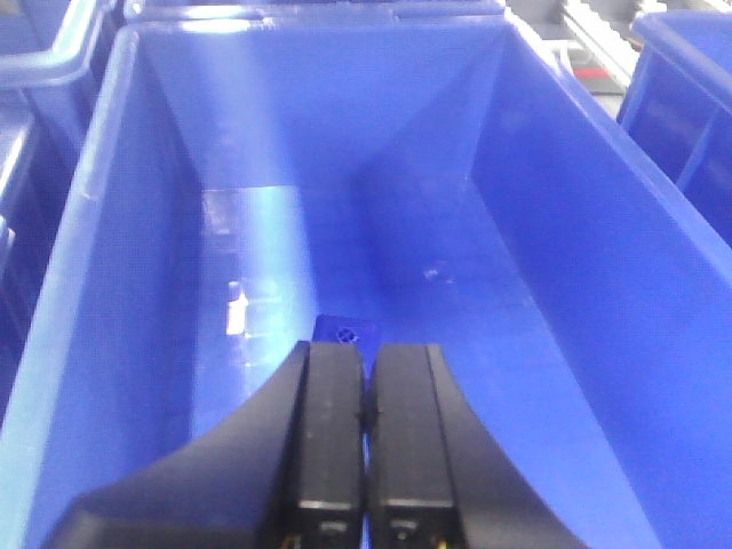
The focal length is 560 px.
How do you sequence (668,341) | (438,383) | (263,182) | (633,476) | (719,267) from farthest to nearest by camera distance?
(263,182) → (633,476) → (668,341) → (719,267) → (438,383)

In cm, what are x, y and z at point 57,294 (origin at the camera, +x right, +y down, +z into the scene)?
(-13.6, 2.1, 26.4)

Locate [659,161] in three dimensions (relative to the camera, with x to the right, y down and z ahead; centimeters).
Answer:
(29.0, -8.3, 53.9)

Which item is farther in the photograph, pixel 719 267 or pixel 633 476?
pixel 633 476

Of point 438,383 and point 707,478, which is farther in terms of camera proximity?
point 707,478

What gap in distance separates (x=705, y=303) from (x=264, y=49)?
379mm

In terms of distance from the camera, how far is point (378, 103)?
53.7cm

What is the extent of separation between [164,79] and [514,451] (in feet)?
1.34

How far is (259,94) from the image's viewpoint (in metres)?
0.51

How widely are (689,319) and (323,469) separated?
30.0 centimetres

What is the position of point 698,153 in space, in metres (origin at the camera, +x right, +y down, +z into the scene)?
(0.291, -0.081, 0.480)

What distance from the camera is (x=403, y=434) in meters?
0.09

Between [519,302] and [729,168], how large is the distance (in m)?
0.19

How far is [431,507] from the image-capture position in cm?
7.1

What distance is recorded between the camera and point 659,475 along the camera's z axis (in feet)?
1.14

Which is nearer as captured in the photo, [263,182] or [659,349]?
[659,349]

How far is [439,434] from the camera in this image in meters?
0.09

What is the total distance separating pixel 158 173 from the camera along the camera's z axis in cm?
45.7

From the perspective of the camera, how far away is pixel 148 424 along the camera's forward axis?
0.35 m

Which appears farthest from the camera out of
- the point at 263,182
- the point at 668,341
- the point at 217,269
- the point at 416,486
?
the point at 263,182

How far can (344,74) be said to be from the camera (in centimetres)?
51.3

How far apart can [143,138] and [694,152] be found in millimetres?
448

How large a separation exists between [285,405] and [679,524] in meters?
0.34
